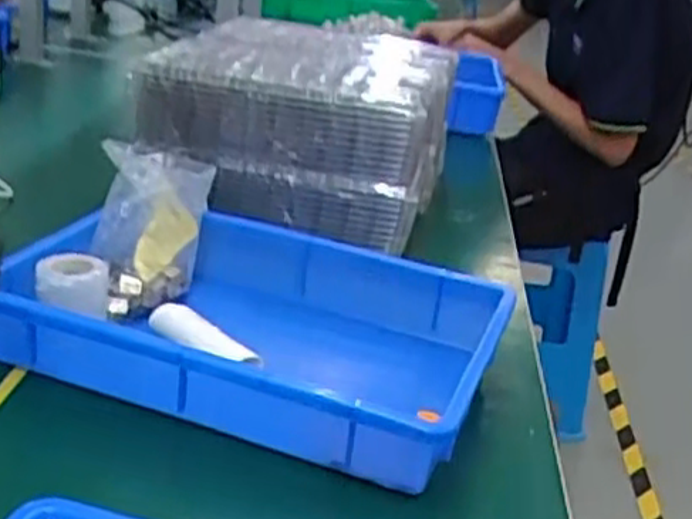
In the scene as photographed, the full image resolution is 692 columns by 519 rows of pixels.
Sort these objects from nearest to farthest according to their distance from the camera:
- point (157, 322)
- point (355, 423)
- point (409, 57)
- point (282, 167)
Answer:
1. point (355, 423)
2. point (157, 322)
3. point (282, 167)
4. point (409, 57)

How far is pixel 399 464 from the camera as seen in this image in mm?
574

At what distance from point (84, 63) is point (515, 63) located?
83.8 cm

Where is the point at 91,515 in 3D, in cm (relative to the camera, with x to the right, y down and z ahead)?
(-14.0, 14.1, 49.9)

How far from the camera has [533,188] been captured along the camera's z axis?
1810 millimetres

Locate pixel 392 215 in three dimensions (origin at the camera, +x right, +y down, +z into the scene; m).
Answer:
(0.047, -0.044, 0.930)

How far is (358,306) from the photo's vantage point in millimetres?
776

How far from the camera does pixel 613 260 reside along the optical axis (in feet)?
6.450

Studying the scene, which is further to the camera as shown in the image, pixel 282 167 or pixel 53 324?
pixel 282 167

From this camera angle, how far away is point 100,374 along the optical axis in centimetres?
63.8

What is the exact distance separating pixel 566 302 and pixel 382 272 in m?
1.355

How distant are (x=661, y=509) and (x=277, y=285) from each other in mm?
1317

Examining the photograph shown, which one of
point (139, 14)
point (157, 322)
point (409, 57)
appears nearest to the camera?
point (157, 322)

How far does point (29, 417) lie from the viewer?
2.043 feet

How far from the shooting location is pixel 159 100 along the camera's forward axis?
892 millimetres

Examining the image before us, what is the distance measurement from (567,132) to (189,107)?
1348 mm

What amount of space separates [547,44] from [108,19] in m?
0.935

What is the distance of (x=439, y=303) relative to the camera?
77.3cm

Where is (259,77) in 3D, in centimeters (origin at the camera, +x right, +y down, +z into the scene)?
(-8.6, -18.1, 92.0)

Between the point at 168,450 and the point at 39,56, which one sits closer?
the point at 168,450

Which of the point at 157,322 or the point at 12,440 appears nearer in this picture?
the point at 12,440

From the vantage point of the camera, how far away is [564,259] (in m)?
1.908

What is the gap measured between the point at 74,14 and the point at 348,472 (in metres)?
1.460
